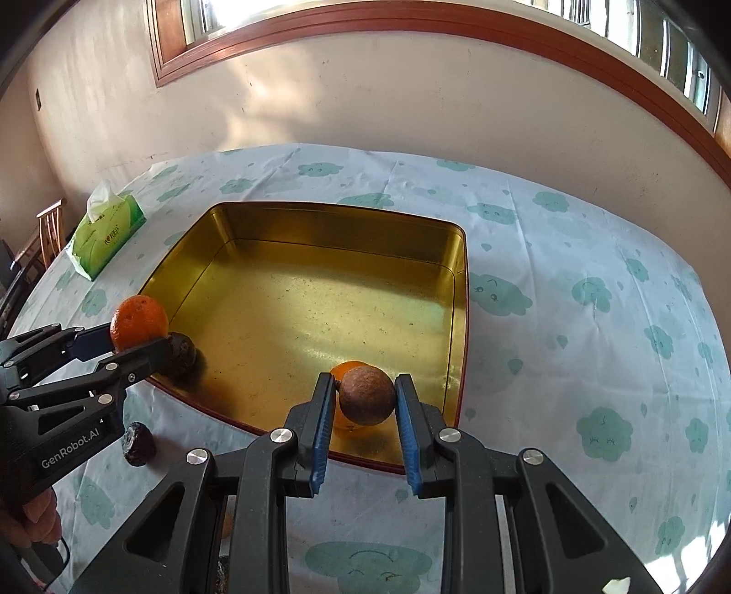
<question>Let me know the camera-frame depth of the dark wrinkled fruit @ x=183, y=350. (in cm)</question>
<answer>Approx. 17.7 cm.</answer>
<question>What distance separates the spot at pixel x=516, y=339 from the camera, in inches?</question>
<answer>Approx. 7.7 in.</answer>
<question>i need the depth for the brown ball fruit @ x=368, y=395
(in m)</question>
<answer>Approx. 0.105 m.</answer>
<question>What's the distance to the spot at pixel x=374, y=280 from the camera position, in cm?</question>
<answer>Approx. 23.4 cm.</answer>
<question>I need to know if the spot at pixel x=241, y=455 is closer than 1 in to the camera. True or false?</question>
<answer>False.</answer>
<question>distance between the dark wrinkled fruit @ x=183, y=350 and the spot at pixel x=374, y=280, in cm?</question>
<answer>Approx. 16.3 cm.</answer>
